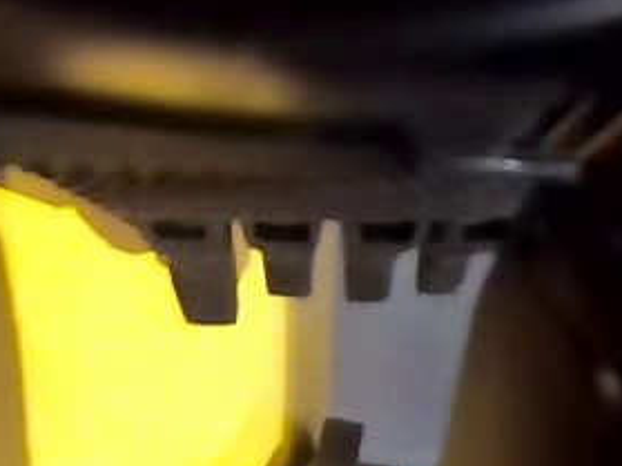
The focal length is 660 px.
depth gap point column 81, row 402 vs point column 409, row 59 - 3.5 inches.
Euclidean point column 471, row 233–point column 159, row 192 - 1.5 inches.
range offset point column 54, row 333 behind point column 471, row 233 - 1.8 inches.
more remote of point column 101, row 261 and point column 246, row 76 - Point column 101, row 261.
